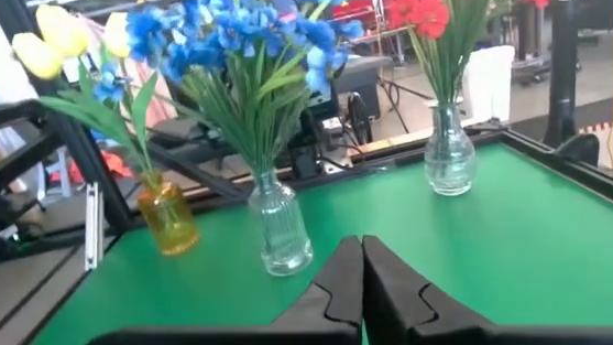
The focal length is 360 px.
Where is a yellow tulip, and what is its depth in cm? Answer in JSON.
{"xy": [40, 57], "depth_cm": 37.4}
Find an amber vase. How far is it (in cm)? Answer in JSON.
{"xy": [162, 203], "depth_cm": 51.4}
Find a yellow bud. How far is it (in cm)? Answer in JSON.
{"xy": [116, 36], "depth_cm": 38.6}
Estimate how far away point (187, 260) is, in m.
0.525
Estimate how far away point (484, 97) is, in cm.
311.8
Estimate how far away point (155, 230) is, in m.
0.528
